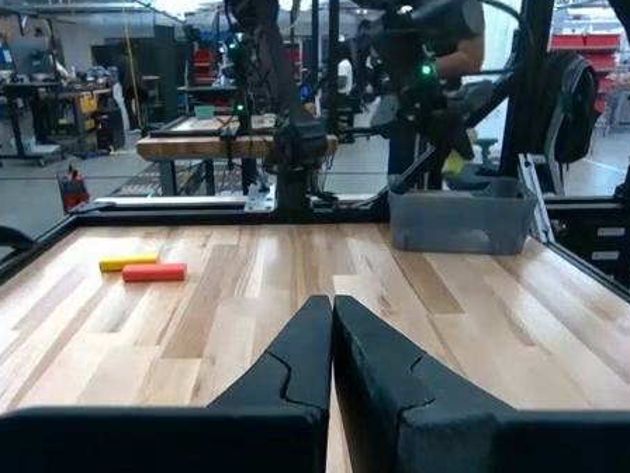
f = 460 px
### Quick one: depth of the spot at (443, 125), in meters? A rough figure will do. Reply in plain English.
The range from the camera to the spot at (443, 125) is 0.67 m.

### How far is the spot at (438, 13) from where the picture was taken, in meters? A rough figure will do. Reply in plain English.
The depth of the spot at (438, 13) is 0.57 m.

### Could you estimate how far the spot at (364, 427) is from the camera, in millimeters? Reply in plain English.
The spot at (364, 427) is at a depth of 76 mm.

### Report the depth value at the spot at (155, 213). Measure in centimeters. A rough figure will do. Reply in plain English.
From the viewpoint of this photo, the spot at (155, 213) is 75 cm away.

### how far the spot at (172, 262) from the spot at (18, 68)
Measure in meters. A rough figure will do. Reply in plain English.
A straight line from the spot at (172, 262) to the spot at (18, 68) would be 4.75 m long.

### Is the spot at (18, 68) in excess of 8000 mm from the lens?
Nope

